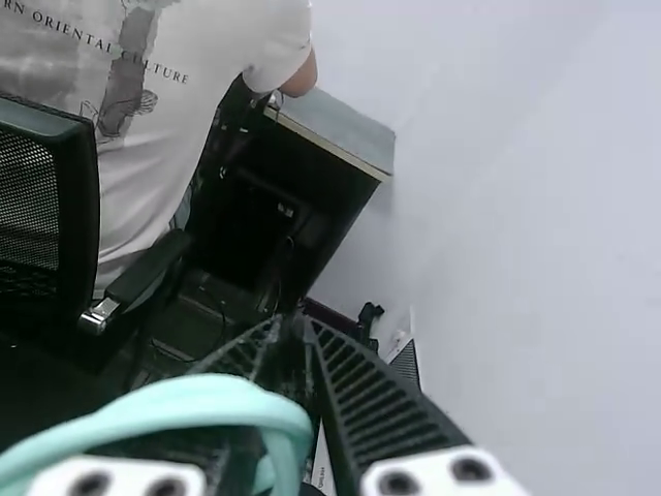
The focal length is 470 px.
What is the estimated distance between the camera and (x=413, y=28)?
4.329 feet

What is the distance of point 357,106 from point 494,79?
397mm

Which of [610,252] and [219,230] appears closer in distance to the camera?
[610,252]

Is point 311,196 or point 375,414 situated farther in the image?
point 311,196

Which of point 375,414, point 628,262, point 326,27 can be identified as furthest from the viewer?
point 326,27

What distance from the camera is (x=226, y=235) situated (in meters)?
1.63

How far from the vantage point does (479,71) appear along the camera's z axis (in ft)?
4.32

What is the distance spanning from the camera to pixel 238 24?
0.56 metres

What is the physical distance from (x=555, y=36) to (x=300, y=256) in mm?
990

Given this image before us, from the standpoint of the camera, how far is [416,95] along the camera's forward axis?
1.40 m

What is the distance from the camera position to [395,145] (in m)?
1.47

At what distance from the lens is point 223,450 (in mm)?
82

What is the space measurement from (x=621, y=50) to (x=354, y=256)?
3.235 feet

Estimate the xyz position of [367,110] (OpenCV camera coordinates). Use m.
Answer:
(0.133, -0.405, 1.451)

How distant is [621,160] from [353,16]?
0.83 meters

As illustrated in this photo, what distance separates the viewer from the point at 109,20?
0.48 metres

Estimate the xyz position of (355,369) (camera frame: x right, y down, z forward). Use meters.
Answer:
(0.007, 0.028, 0.102)

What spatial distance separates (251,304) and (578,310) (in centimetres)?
123.8

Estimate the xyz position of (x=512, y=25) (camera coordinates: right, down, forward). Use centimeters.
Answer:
(49.9, -57.1, 124.7)

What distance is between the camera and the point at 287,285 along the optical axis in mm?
1717

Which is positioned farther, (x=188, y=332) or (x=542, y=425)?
(x=188, y=332)

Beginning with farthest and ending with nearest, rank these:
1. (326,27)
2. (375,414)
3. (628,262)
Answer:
(326,27) > (628,262) > (375,414)

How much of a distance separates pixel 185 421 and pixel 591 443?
0.74 metres
